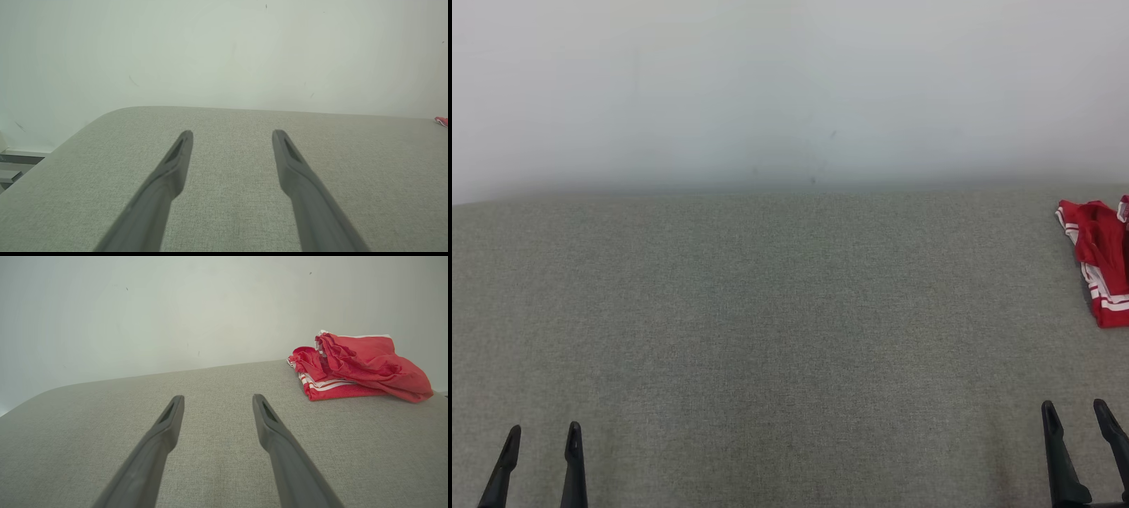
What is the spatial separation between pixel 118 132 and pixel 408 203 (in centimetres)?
48.1

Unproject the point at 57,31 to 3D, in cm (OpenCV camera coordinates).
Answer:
(-49.4, -27.9, 58.5)

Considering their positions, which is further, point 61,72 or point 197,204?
point 61,72

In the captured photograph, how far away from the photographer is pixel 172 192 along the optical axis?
0.083 metres

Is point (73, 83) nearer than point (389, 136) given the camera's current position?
No

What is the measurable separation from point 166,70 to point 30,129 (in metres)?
0.576

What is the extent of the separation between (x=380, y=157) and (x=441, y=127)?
30.9cm

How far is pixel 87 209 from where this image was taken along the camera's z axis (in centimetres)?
23.4

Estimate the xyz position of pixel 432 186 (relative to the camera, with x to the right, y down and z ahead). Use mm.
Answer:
(303, 88, 262)

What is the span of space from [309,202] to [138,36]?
0.656 meters

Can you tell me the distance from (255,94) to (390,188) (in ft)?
1.498

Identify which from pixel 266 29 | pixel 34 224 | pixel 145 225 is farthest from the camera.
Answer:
pixel 266 29

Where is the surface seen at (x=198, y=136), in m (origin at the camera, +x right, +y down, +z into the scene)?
(-0.046, 0.020, 0.367)

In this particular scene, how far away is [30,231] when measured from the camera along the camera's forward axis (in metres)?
0.210

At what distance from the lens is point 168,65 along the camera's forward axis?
2.033ft

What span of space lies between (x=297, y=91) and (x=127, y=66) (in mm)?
543

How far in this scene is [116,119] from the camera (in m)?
0.451

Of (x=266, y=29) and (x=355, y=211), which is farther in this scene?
(x=266, y=29)

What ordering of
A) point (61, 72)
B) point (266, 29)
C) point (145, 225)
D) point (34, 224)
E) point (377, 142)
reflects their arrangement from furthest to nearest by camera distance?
point (61, 72) → point (266, 29) → point (377, 142) → point (34, 224) → point (145, 225)

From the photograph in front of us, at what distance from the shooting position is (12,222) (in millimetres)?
220

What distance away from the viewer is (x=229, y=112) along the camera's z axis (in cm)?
47.2

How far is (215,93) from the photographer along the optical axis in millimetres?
656

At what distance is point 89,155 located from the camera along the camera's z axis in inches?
13.03
